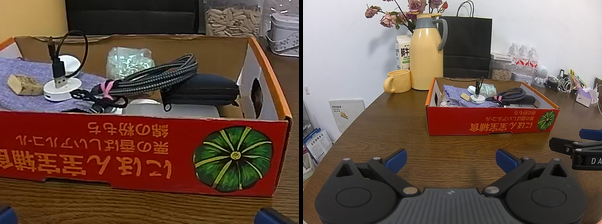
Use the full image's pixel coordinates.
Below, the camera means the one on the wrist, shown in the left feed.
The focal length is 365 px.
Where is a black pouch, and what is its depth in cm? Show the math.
Position in the image: (202, 88)
Edges: (165, 89), (239, 90)
Size in the image = √((239 − 165)² + (90 − 89)²) = 74 px
Real size ≈ 6.8 cm
Distance from the camera = focal length × real size ÷ size in the image = 365 × 6.8 ÷ 74 = 33.5 cm
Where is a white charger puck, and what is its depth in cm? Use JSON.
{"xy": [61, 91], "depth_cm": 35.7}
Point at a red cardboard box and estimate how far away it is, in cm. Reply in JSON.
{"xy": [103, 152], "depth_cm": 27.7}
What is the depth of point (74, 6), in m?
0.677
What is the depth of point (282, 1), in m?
0.632
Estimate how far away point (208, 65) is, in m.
0.462
